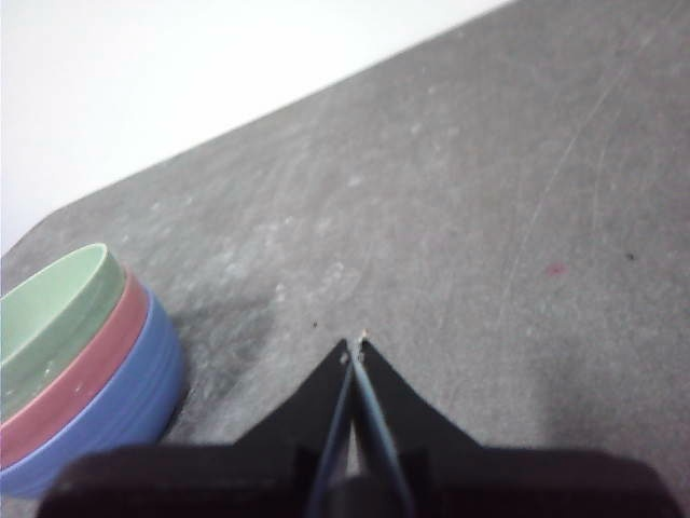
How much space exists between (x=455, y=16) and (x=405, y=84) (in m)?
0.171

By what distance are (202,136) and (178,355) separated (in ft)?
2.049

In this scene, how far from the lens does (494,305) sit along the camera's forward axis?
0.907 feet

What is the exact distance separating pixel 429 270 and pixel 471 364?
85mm

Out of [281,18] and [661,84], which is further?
[281,18]

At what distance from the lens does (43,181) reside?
0.970m

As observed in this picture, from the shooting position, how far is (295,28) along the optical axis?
729 mm

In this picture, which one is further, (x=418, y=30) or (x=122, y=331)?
(x=418, y=30)

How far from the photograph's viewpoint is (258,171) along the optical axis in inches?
24.44

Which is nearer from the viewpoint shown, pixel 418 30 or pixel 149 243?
pixel 149 243

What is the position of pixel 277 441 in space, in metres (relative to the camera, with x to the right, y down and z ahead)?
(-0.012, 0.030, 0.079)

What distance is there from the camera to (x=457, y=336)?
0.273 meters

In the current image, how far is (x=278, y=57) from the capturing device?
758 mm

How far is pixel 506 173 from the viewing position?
365 millimetres

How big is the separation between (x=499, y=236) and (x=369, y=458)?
24.0cm

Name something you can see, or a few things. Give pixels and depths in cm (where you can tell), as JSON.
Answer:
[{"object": "green bowl", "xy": [54, 313]}, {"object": "red bowl", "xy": [81, 372], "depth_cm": 25.3}]

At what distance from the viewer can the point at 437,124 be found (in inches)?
18.94

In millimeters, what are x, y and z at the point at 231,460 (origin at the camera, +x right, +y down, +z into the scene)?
(-14, 23, 56)
